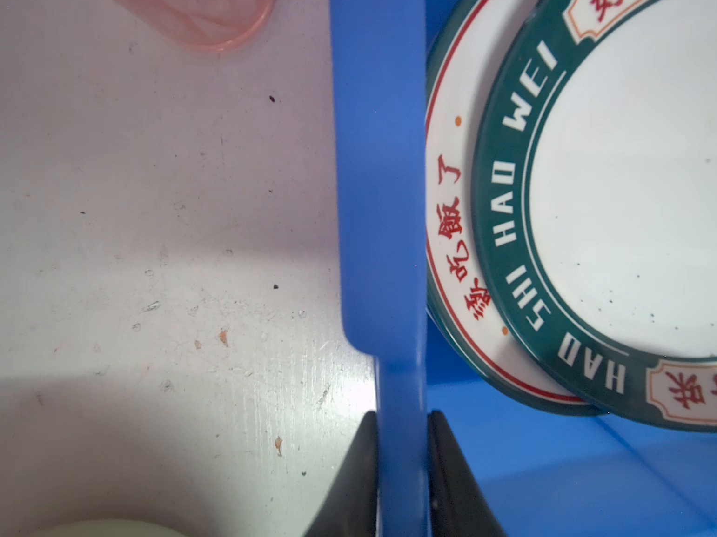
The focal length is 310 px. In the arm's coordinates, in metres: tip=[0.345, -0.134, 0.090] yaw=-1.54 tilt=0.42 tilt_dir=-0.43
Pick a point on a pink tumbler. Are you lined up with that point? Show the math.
Pink tumbler: at (206, 13)
Where the gripper would land: (401, 433)
Error right in the picture ≈ -0.073 m
Error up in the picture ≈ 0.146 m
Picture right, in the arm's axes = (cos(yaw), sin(yaw)) = (cos(-1.54), sin(-1.54)) = (0.031, -1.000)
Picture up, in the arm's axes = (-sin(yaw), cos(yaw)) = (1.000, 0.031)
Move = error right × picture right + error up × picture up = -0.073 × (0.031, -1.000) + 0.146 × (1.000, 0.031) = (0.144, 0.078) m
Goal = tip + move = (0.345, -0.134) + (0.144, 0.078) = (0.489, -0.056) m
Distance to move = √(0.144² + 0.078²) = 0.164 m
Lined up (within 0.02 m)? 0.164 ≥ 0.02, so no
